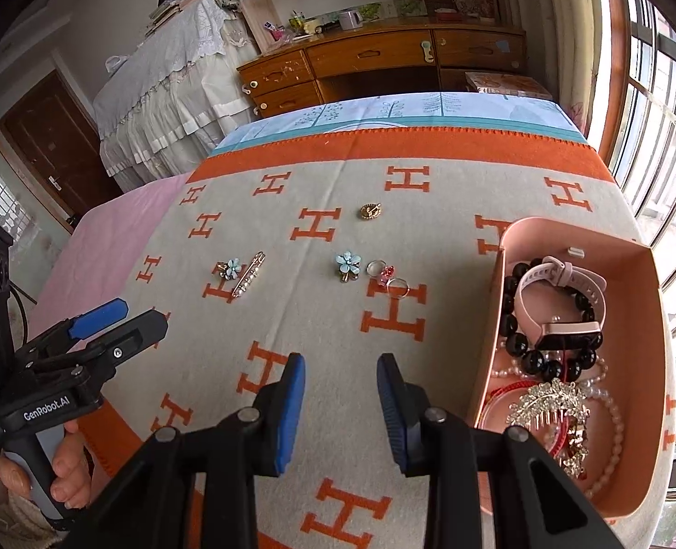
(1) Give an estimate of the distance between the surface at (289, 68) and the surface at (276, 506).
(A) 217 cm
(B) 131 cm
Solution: (B) 131 cm
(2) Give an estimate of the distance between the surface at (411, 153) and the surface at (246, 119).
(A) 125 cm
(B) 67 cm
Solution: (A) 125 cm
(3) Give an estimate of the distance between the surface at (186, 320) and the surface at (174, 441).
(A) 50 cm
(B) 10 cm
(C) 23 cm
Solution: (C) 23 cm
